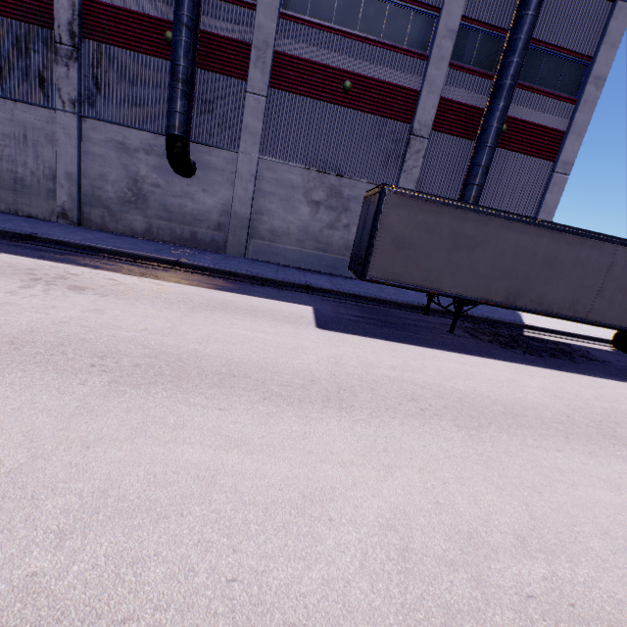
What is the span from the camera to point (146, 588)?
6.76 ft

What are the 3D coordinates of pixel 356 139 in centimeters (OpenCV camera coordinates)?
(209, -853, 1538)

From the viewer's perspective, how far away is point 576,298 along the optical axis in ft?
33.6

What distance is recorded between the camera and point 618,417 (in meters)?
6.42

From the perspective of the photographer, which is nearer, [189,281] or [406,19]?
[189,281]

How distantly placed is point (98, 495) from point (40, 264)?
8965 mm

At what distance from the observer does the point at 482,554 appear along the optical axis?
9.18 feet

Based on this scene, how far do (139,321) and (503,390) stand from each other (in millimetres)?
7606

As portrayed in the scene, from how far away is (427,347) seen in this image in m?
8.48

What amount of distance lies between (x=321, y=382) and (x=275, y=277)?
771 cm

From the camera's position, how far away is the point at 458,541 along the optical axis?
2.87 m

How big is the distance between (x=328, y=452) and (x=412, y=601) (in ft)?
5.11

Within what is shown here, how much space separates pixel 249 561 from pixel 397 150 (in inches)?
681

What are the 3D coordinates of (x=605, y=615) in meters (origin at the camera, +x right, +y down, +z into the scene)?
(2.32, 2.40, 2.49)

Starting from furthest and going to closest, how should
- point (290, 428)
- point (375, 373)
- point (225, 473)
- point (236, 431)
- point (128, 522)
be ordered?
point (375, 373), point (290, 428), point (236, 431), point (225, 473), point (128, 522)

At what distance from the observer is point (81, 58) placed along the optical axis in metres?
13.5

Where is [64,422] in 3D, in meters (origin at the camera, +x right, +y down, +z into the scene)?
(-2.63, 1.15, 3.30)

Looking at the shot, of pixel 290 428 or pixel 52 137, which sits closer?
pixel 290 428

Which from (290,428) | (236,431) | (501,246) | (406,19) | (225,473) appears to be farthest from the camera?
(406,19)

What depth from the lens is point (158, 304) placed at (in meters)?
7.49

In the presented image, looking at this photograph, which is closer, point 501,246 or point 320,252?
point 501,246

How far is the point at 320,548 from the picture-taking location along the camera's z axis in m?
2.55

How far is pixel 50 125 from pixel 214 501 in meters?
18.8
